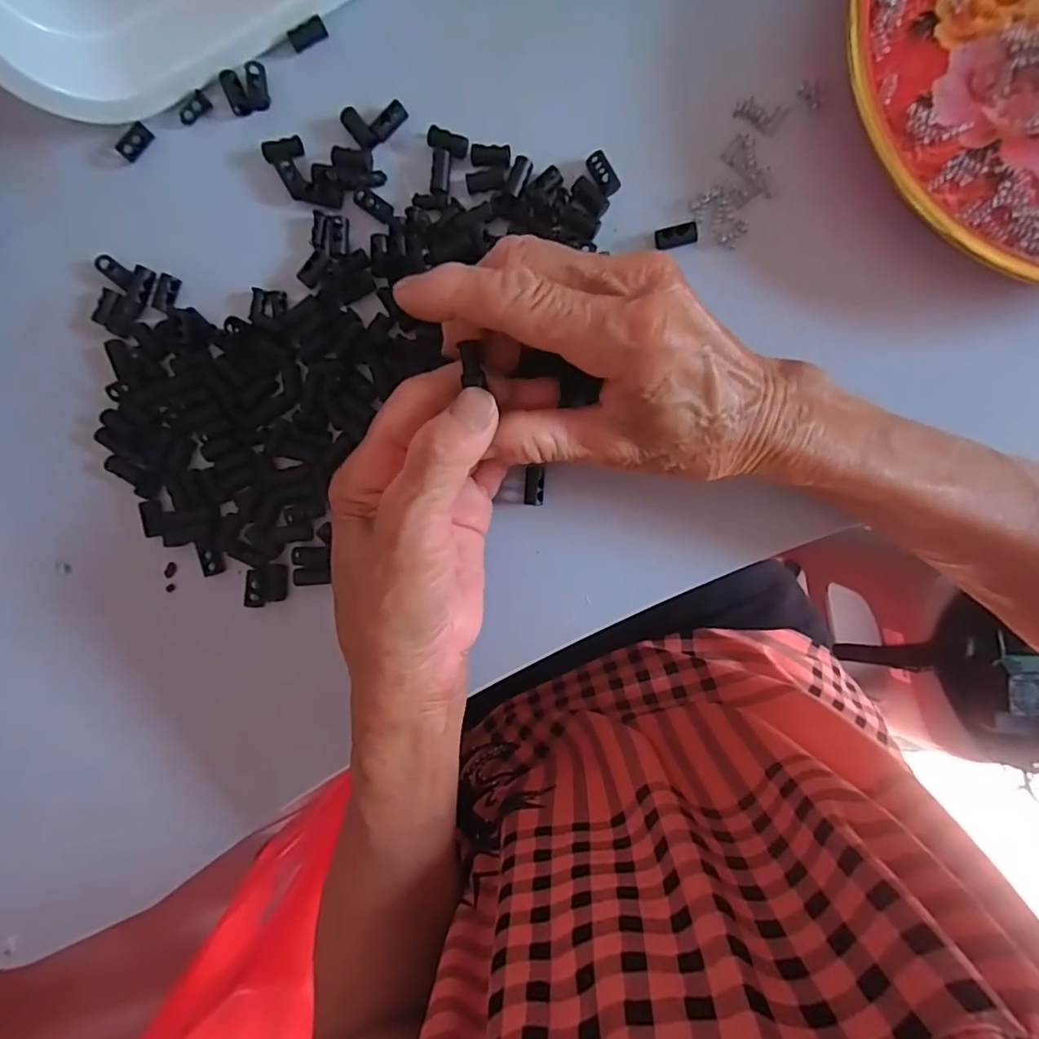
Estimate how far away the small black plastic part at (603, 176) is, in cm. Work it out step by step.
Edge pixels: (591, 153), (614, 194)
Physical size ≈ 2.1 cm
Apparent size = √((614 - 591)² + (194 - 153)²) = 47 px
Focal length ≈ 570 px
Distance from the camera = focal length · physical size / apparent size = 570 · 2.1 / 47 = 25.5 cm
